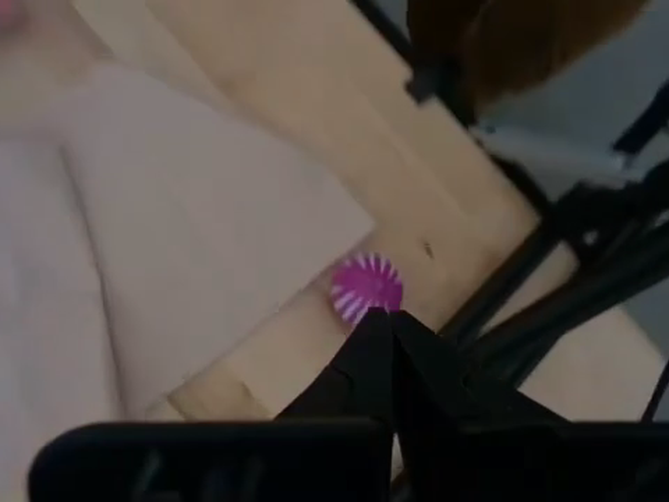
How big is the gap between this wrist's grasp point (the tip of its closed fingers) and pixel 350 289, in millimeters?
217

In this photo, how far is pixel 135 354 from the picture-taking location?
0.32 metres

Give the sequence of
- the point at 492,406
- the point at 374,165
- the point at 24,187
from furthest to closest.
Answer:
the point at 374,165, the point at 24,187, the point at 492,406

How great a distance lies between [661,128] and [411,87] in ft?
0.86

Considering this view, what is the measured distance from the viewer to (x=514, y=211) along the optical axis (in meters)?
0.41

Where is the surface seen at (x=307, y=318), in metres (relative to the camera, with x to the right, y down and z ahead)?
(-0.021, 0.053, 0.352)

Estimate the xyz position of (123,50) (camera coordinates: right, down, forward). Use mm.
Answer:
(-166, -158, 360)

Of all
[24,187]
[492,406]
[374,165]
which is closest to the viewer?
[492,406]

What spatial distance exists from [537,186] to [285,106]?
0.24 meters

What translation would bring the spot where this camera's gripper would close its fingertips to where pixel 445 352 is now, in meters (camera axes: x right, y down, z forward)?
(0.006, -0.002, -0.029)

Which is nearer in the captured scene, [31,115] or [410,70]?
[31,115]

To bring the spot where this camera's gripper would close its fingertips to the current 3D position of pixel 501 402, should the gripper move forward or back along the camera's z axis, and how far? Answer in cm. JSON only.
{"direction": "back", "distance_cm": 4.7}

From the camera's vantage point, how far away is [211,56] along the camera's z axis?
375 millimetres

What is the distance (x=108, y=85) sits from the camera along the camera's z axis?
34.7cm

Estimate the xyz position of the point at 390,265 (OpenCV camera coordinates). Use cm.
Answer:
(4.3, 1.1, 34.4)

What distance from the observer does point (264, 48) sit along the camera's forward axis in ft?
1.27

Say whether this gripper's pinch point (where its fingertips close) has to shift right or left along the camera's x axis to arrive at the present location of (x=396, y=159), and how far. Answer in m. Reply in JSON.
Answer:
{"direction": "right", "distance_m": 0.041}

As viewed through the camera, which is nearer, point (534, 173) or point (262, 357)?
point (262, 357)

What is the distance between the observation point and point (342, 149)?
38.4 centimetres

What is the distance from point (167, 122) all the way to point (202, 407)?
21.6 cm

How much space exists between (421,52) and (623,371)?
1.151 ft

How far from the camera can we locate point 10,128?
0.33 meters

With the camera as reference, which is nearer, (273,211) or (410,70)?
(273,211)

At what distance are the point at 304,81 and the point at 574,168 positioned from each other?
0.755 feet

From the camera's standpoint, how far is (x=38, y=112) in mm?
336

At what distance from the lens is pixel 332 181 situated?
0.37 metres

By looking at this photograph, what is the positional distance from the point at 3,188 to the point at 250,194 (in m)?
0.16
